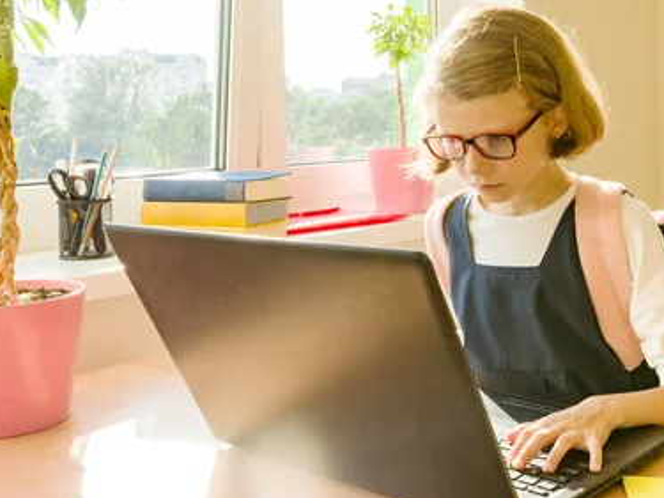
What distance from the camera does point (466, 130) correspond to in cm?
124

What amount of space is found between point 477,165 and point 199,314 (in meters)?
0.50

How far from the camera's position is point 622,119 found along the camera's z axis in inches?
108

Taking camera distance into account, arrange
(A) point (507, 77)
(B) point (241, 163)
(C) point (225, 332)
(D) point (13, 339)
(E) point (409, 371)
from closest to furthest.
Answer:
(E) point (409, 371)
(C) point (225, 332)
(D) point (13, 339)
(A) point (507, 77)
(B) point (241, 163)

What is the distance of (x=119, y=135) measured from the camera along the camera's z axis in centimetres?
178

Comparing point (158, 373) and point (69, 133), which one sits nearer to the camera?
point (158, 373)

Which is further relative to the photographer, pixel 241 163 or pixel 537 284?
pixel 241 163

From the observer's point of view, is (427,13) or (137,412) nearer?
(137,412)

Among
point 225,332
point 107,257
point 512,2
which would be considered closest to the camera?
point 225,332

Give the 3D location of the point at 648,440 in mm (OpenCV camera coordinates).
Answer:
(315, 190, 973)

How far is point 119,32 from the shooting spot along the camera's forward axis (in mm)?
1761

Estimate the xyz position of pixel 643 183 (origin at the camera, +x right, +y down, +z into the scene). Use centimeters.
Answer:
(91, -19, 286)

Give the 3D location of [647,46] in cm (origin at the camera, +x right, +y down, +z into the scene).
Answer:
(92, -59, 284)

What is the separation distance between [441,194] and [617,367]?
1.17 meters

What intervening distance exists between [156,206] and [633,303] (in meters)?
0.80

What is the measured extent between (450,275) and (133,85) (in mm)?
714

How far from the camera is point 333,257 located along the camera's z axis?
2.31 feet

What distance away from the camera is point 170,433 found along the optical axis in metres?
1.09

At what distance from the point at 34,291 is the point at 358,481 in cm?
51

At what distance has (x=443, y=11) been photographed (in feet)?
8.47

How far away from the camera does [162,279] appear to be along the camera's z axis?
2.97 feet

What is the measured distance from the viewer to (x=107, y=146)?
176cm

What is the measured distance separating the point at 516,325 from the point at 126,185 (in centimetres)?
78
